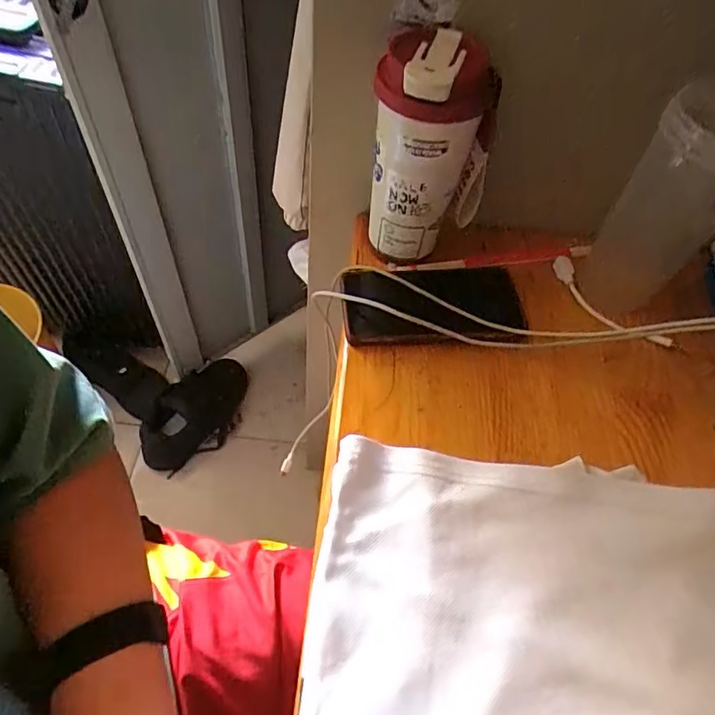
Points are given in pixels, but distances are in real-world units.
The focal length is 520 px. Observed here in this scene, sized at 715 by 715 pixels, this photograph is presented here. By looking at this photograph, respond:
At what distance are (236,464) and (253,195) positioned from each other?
61.5cm

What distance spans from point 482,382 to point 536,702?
225 mm

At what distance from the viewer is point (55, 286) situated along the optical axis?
3.452ft

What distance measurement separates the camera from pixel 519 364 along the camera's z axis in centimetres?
45.3

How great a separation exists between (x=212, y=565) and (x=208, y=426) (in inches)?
28.45

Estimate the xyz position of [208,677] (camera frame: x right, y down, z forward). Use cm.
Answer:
(-13.1, 28.0, 45.8)

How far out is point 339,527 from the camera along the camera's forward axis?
0.35 m

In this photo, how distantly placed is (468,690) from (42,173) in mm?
904

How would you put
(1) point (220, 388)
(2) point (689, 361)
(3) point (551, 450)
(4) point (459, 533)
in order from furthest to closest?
(1) point (220, 388) > (2) point (689, 361) > (3) point (551, 450) > (4) point (459, 533)

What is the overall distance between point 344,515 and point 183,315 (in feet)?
2.77

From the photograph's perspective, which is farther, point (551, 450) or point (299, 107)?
point (299, 107)

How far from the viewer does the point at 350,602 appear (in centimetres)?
33.0

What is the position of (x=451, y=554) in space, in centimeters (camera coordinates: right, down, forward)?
(6.3, 13.2, 35.1)

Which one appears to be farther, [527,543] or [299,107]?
[299,107]

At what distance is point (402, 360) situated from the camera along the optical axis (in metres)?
0.45

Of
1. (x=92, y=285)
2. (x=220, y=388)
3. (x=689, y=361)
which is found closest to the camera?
(x=689, y=361)

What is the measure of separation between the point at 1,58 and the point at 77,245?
29.5cm

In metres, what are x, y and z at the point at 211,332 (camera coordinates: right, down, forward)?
(-0.330, -0.057, 1.181)

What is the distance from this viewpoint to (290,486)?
1.22m

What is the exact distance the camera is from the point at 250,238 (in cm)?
109.5

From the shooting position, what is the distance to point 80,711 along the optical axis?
269 mm

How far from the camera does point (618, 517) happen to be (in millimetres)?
375
